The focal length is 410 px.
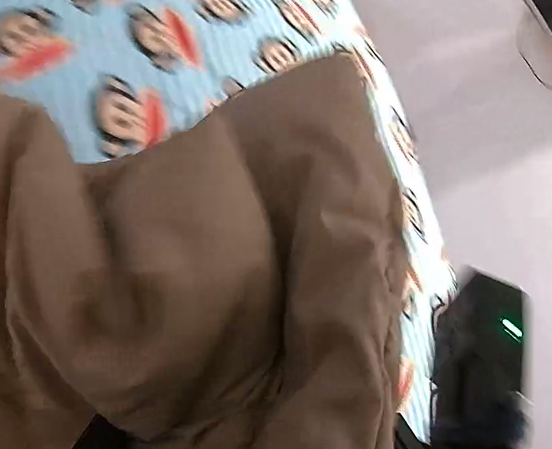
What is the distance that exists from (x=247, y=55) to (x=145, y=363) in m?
0.401

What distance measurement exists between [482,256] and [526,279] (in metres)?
0.161

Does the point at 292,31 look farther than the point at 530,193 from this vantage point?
No

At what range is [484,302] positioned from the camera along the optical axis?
0.476ft

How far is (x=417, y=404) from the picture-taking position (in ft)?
1.349

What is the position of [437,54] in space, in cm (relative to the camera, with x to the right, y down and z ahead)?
(52.4, -57.8, 120.7)

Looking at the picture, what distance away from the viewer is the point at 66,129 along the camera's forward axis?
0.882ft

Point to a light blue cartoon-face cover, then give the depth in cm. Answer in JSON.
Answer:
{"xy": [33, 8], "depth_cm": 27.4}

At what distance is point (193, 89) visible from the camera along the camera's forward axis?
0.366 meters

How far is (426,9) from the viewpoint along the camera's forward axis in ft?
3.963

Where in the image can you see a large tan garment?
(60,268)

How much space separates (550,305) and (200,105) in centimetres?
114.4

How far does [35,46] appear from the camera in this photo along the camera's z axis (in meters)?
0.268

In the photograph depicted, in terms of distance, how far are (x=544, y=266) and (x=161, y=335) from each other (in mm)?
1250

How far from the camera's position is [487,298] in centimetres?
14.6

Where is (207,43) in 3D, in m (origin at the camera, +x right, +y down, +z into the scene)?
(-0.066, -0.191, 0.396)

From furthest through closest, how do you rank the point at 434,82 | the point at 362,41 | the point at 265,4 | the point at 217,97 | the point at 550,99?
the point at 434,82
the point at 550,99
the point at 362,41
the point at 265,4
the point at 217,97

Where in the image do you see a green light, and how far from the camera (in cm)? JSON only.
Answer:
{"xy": [512, 328], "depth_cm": 13.9}

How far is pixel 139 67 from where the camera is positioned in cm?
33.4

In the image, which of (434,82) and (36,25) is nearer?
(36,25)
